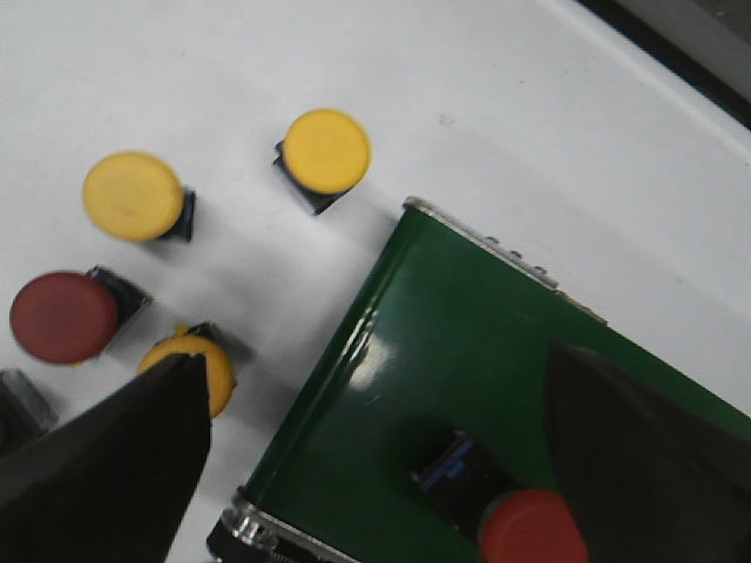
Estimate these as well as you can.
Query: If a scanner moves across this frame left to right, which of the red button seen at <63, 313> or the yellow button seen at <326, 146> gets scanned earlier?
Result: The red button.
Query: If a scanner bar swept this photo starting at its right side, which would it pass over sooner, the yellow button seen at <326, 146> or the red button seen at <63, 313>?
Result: The yellow button.
